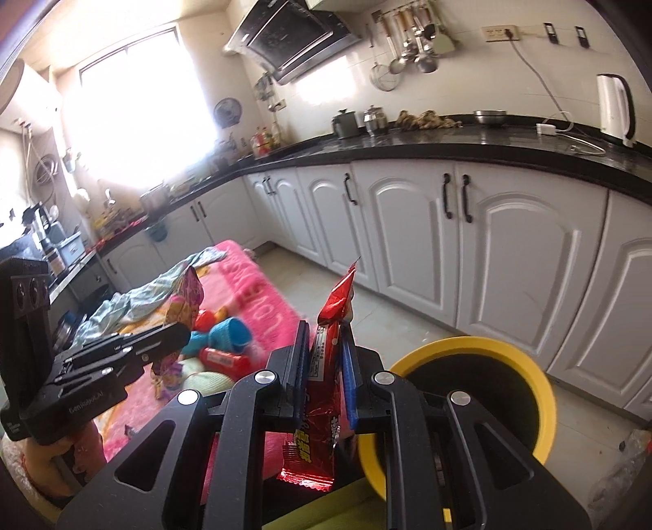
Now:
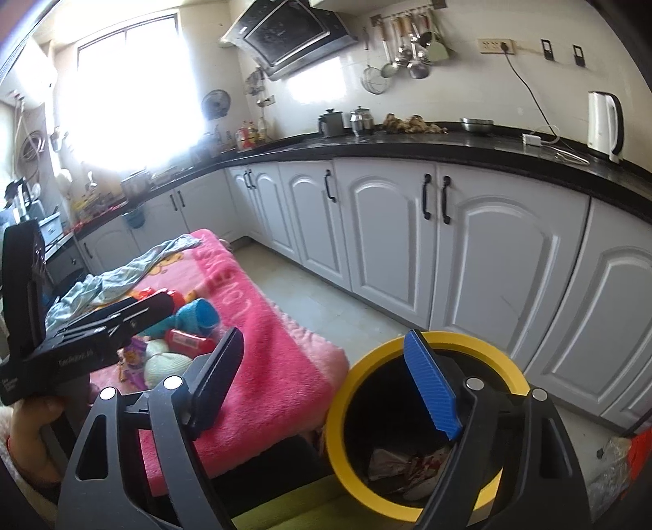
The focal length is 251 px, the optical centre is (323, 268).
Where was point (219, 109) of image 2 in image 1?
[231, 117]
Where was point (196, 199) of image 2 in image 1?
[217, 208]
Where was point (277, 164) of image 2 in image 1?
[296, 169]
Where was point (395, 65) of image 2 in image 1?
[403, 61]
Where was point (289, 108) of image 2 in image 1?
[301, 111]
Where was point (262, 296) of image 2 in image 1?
[292, 309]
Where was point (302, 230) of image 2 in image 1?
[325, 233]
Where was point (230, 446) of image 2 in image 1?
[270, 457]
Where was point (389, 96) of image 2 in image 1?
[400, 93]
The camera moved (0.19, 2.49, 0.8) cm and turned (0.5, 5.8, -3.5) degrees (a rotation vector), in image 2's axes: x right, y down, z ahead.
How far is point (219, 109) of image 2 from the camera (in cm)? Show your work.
Match in image 1: (231, 117)
Lens distortion: too large to triangulate
Depth ≈ 188.8 cm
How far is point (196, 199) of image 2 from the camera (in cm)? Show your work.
Match in image 1: (217, 208)
Lens distortion: too large to triangulate
Depth ≈ 163.5 cm
